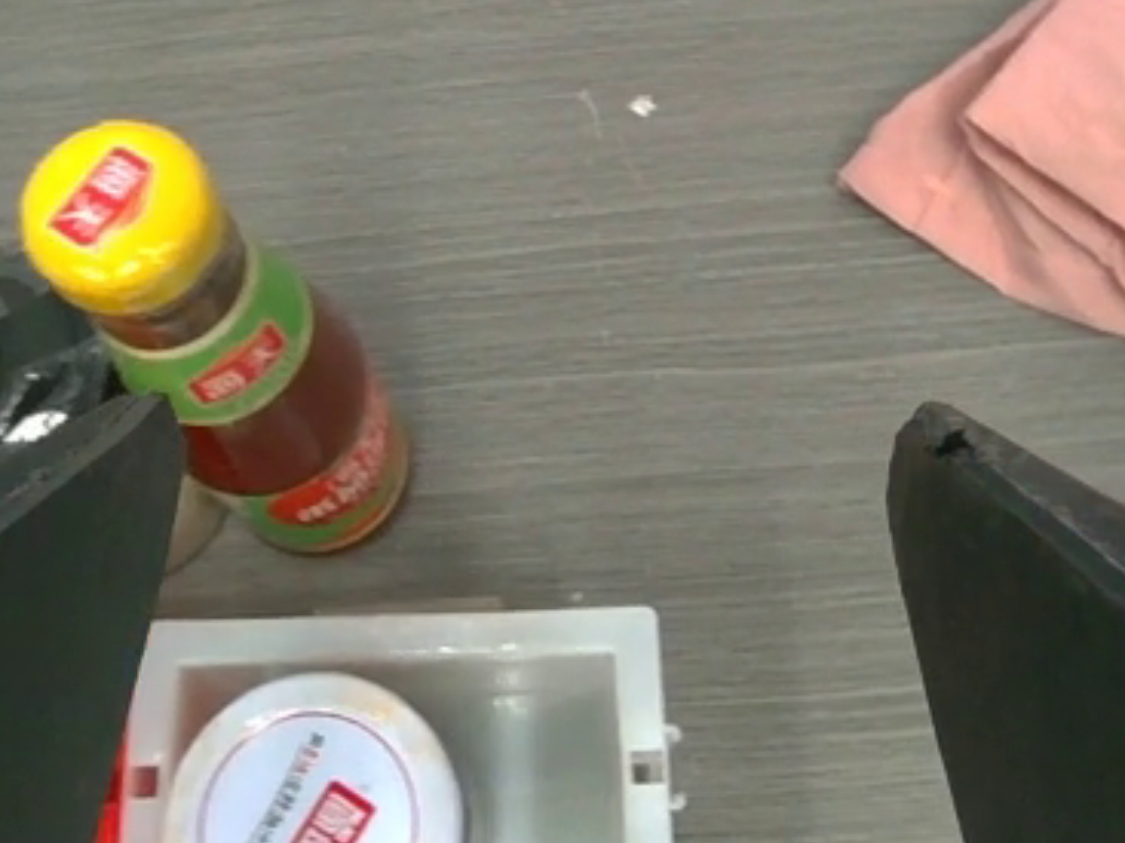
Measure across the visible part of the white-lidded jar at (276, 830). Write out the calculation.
Real size ≈ 6.2 cm
Edge pixels: (163, 830), (464, 830)
Apparent size = 464 − 163 = 301 px
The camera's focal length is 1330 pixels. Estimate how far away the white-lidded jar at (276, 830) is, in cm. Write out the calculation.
Distance = focal length × real size ÷ apparent size = 1330 × 6.2 ÷ 301 = 27.4 cm
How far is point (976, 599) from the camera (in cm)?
12.0
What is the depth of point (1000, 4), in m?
0.45
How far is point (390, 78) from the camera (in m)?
0.45
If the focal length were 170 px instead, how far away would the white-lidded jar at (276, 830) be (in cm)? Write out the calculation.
Distance = focal length × real size ÷ apparent size = 170 × 6.2 ÷ 301 = 3.5 cm
